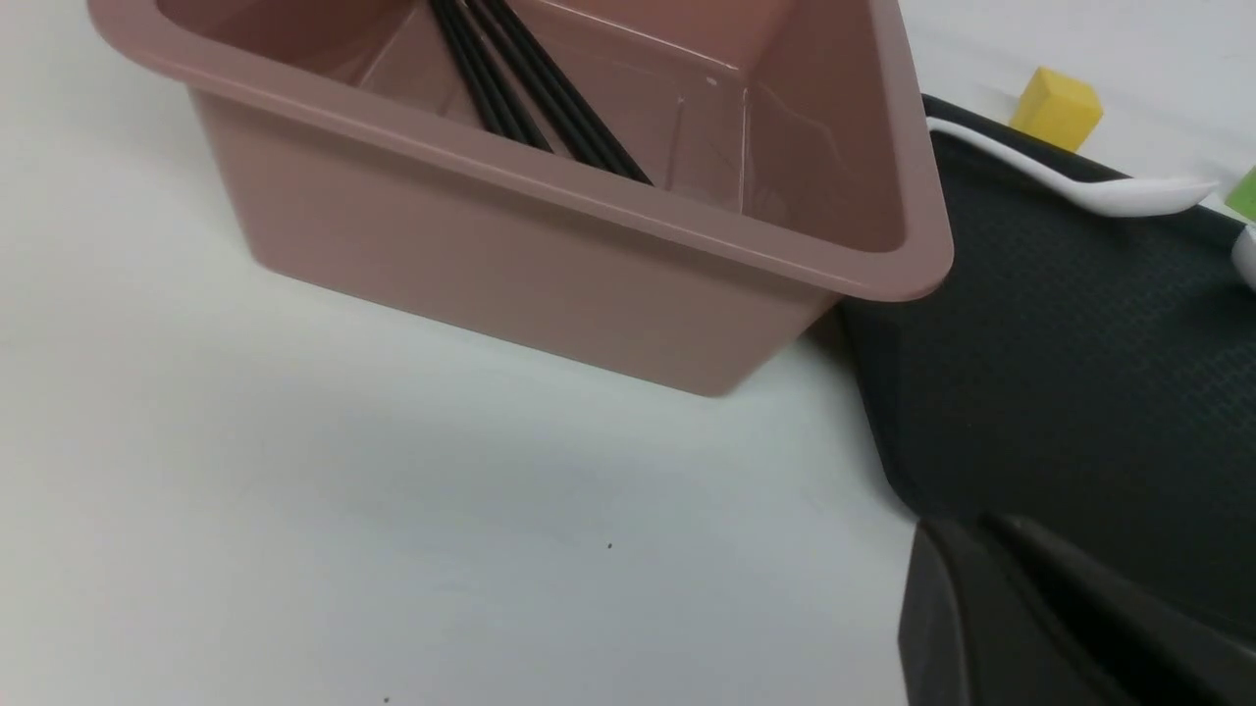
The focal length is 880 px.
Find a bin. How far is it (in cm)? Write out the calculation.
Pixel: (549, 255)
Edge pixels: (230, 198), (942, 198)
Size in pixels = 942 − 230 = 712 px
Actual size ≈ 20.5 cm
Depth = focal length × actual size ÷ size in pixels = 880 × 20.5 ÷ 712 = 25.3 cm
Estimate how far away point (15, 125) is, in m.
0.29
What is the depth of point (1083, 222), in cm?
47.1
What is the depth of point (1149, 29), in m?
0.59
